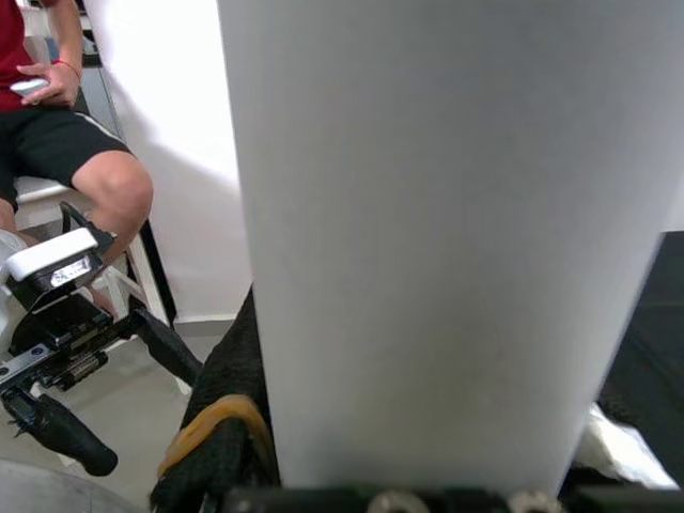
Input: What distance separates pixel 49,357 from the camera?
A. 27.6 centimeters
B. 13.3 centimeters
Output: A
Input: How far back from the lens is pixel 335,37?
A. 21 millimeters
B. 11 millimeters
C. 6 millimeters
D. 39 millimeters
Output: D
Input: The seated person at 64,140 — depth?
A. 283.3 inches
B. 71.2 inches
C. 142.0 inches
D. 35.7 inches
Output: D
